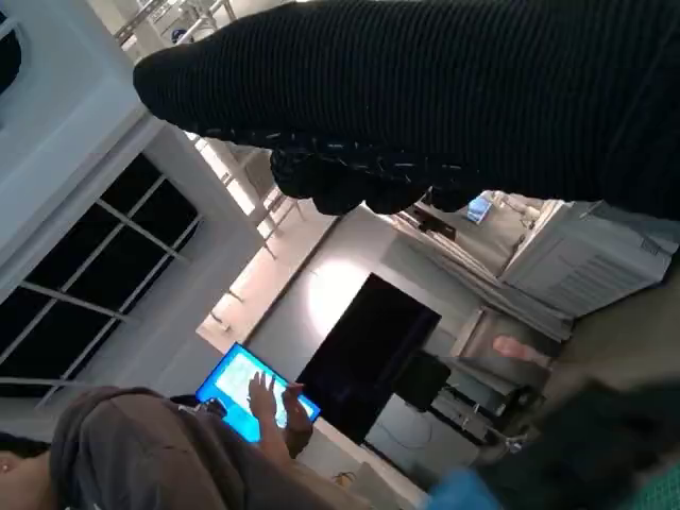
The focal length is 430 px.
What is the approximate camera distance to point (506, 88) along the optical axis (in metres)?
0.06

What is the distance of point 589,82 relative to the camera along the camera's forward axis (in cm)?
5.4

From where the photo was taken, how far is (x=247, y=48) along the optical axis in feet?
0.24

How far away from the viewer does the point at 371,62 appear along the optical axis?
2.56 inches

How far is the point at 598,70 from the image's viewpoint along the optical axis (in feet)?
0.17

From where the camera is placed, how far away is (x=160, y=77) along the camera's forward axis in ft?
0.28

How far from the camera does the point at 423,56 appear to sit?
0.06m

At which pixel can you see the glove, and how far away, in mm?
(425, 96), 63 mm

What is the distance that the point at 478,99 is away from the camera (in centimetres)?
6.1

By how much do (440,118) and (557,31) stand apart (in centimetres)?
1.8

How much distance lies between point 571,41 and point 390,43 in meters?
0.02

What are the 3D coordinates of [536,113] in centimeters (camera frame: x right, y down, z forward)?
(2.7, -1.9, 5.8)

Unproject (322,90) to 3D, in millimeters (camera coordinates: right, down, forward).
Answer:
(-3, -27, 70)
